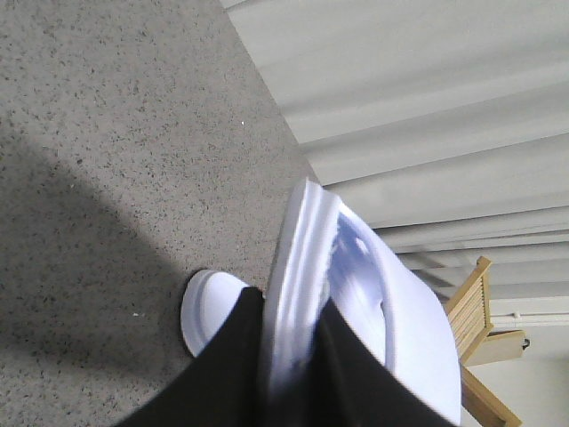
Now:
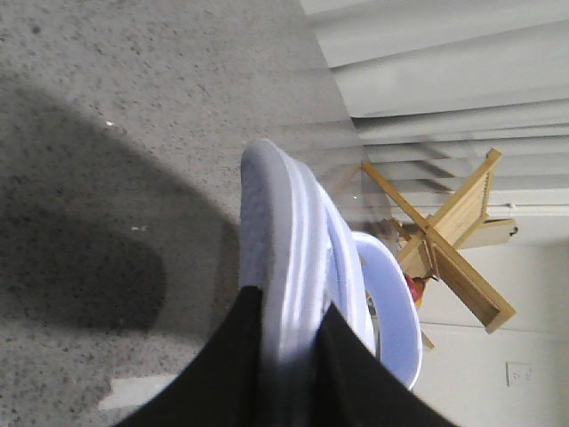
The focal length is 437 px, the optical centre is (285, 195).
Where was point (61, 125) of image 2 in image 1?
[90, 230]
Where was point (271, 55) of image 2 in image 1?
[265, 176]
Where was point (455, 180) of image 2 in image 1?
[454, 289]
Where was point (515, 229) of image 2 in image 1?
[526, 341]
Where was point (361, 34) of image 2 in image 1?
[346, 157]
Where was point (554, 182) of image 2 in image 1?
[552, 291]
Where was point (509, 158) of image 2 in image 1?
[503, 266]
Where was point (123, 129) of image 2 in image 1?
[136, 234]
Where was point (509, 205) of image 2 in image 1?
[514, 315]
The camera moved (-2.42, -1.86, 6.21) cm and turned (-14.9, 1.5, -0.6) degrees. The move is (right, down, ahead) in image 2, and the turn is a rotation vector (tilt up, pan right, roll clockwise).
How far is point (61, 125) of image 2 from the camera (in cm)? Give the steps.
Match in image 1: (90, 230)
Lens distortion: small
Without the rotation = (90, 230) rotated by (14.9, -1.5, 0.6) degrees = (73, 113)
Parallax in x = 73 - 61 = 12 px
Pixels from centre = 73 - 285 = -212 px
Depth = (focal length * move right - pixels from centre * move ahead) / parallax = (437 * (-2.42) - (-212) * 6.21) / 12 = (-1057.54 - (-1316.52)) / 12 = 258.98 / 12 = 21.6 cm
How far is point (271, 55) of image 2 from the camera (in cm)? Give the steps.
Match in image 1: (265, 176)
Lens distortion: small
Without the rotation = (265, 176) rotated by (14.9, -1.5, 0.6) degrees = (253, 58)
Parallax in x = 253 - 271 = -18 px
Pixels from centre = 253 - 285 = -32 px
Depth = (focal length * move right - pixels from centre * move ahead) / parallax = (437 * (-2.42) - (-32) * 6.21) / (-18) = (-1057.54 - (-198.72)) / (-18) = -858.82 / (-18) = 47.7 cm
